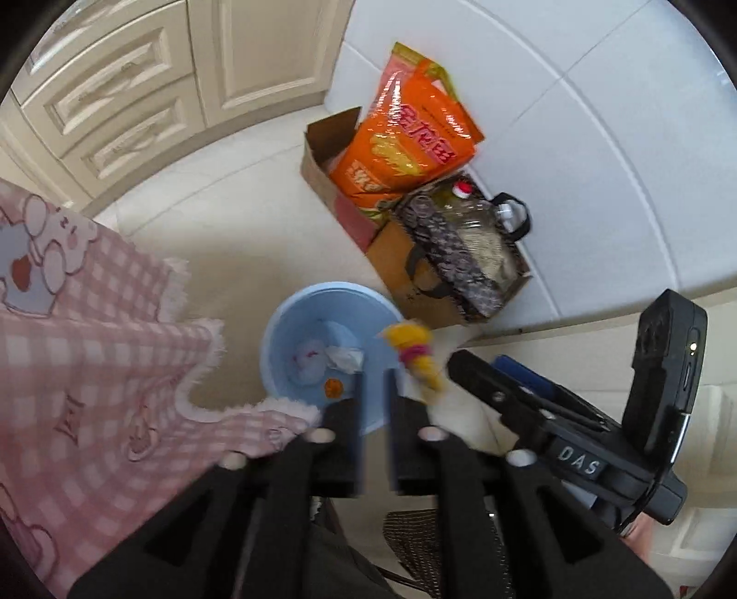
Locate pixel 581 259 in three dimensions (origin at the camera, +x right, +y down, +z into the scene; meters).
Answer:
(0.394, -0.092, 0.418)

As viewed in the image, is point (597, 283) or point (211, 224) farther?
point (211, 224)

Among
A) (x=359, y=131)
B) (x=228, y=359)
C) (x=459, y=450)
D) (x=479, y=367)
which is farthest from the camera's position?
(x=228, y=359)

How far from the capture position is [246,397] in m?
0.613

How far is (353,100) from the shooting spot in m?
0.682

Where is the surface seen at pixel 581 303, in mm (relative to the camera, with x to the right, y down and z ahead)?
(428, -11, 461)

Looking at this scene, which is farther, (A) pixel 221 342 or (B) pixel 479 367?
(A) pixel 221 342

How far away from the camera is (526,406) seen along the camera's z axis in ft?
0.364

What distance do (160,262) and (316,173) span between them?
1.534 feet

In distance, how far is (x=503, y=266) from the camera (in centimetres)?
53.8

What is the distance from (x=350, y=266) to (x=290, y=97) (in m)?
0.583

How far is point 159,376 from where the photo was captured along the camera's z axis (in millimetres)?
163

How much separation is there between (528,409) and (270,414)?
0.231 m

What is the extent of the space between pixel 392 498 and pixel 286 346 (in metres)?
0.512

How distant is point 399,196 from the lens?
0.613 meters

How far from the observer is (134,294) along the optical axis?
0.656ft

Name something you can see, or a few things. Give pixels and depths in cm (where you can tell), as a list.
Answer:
- light blue bin [295, 323]
- cardboard box [417, 277]: 49.4 cm
- orange bag [406, 138]: 51.7 cm
- orange flower [333, 387]: 61.7 cm
- pink checked tablecloth [83, 350]

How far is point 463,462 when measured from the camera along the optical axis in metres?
0.065
